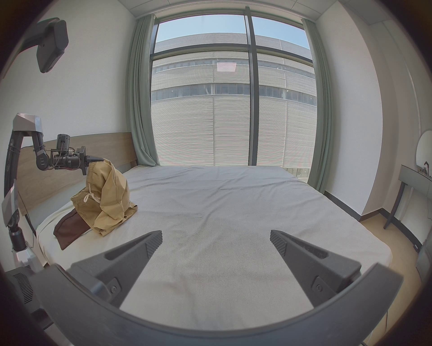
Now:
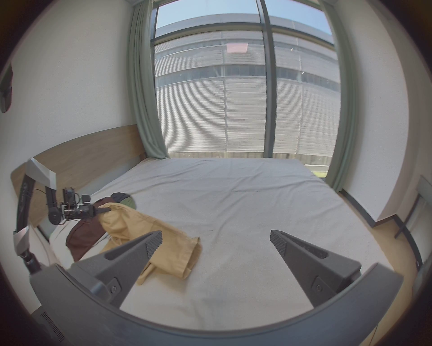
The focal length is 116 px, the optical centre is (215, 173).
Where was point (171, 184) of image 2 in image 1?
[162, 185]
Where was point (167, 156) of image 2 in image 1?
[158, 164]
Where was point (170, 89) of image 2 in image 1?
[162, 104]
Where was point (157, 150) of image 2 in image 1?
[148, 158]
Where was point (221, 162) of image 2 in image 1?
[209, 169]
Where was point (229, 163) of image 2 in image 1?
[216, 170]
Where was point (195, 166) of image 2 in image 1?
[184, 172]
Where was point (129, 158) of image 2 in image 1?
[121, 164]
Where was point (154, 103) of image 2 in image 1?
[149, 113]
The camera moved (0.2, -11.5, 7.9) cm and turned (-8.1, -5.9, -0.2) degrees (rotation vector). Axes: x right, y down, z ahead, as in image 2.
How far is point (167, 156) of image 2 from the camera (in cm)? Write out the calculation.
Match in image 1: (158, 164)
Lens distortion: small
Corrected for the turn = (158, 164) rotated by (8.1, 5.9, 0.2) degrees = (171, 148)
Disparity in y = 148 - 156 = -8 px, too small to triangulate
Depth ≈ 146.3 cm
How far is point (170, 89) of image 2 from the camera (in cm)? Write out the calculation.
Match in image 1: (162, 104)
Lens distortion: too large to triangulate
Depth ≈ 117.8 cm
